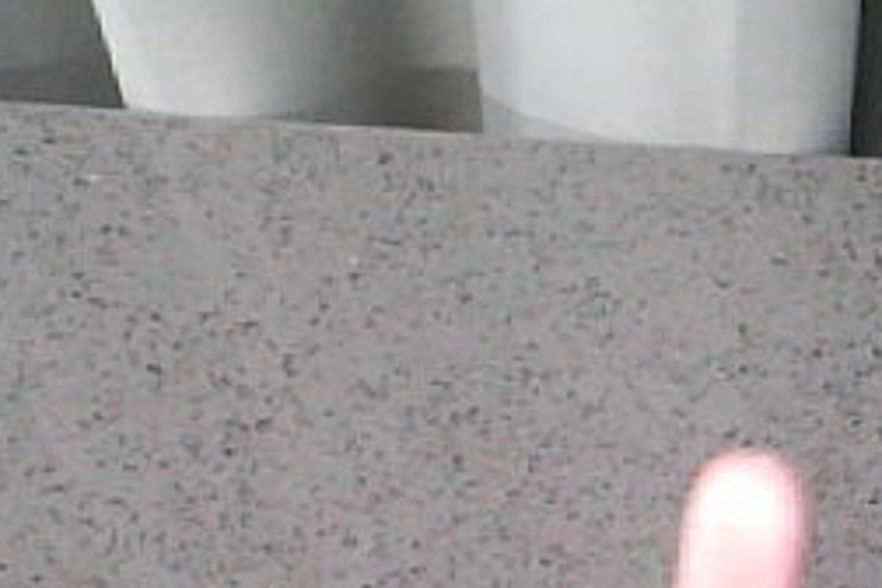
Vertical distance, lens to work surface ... 11.7 in.
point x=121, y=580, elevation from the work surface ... 0.0 in.
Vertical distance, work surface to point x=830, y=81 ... 0.7 in.
